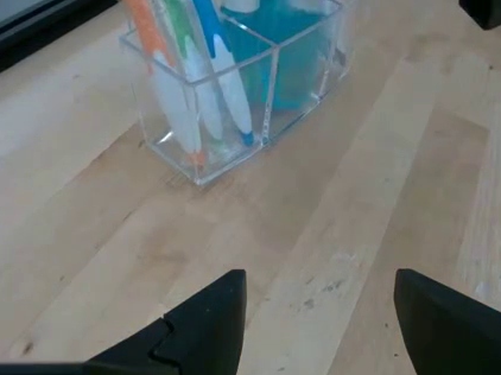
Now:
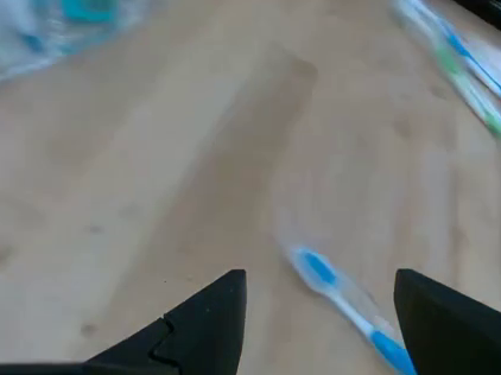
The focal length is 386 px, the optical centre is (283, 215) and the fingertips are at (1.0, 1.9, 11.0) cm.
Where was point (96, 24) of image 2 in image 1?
[292, 113]
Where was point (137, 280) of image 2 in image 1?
[349, 353]
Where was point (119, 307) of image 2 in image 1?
out of view
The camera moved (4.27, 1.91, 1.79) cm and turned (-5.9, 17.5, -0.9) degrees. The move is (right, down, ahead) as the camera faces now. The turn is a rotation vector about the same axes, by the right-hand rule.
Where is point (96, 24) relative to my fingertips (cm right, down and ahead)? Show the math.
In image 1: (292, 113)
Lens distortion: small
Corrected for the turn = (292, 113) rotated by (5.9, -17.5, 0.9) degrees = (171, 63)
Disparity in x = 171 - 96 = 75 px
Pixels from centre = 171 - 283 = -112 px
Depth = (focal length * move right - pixels from centre * move ahead) / disparity = (386 * 4.27 - (-112) * 1.79) / 75 = (1648.22 - (-200.48)) / 75 = 1848.7 / 75 = 24.6 cm
Right of the camera ~ -12.1 cm
Down from the camera ~ -12.3 cm
Offset = (right, down, depth) - fingertips = (-12.1, -12.3, 24.6) - (1.0, 1.9, 11.0) = (-13.1, -14.2, 13.6) cm
Between the fingers? no
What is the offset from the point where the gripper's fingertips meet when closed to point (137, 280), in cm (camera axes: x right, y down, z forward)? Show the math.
In image 1: (349, 353)
Lens distortion: small
Corrected for the turn = (349, 353) rotated by (5.9, -17.5, 0.9) degrees = (228, 309)
Disparity in x = 228 - 137 = 91 px
Pixels from centre = 228 - 283 = -55 px
Depth = (focal length * move right - pixels from centre * move ahead) / disparity = (386 * 4.27 - (-55) * 1.79) / 91 = (1648.22 - (-98.45)) / 91 = 1746.67 / 91 = 19.2 cm
Right of the camera = (x - centre x) * depth / focal length = (137 - 283) * 19.2 / 386 = -7.3 cm
Down from the camera = (y - centre y) * depth / focal length = (280 - 215) * 19.2 / 386 = 3.2 cm
Offset = (right, down, depth) - fingertips = (-7.3, 3.2, 19.2) - (1.0, 1.9, 11.0) = (-8.3, 1.3, 8.2) cm
Between the fingers? no
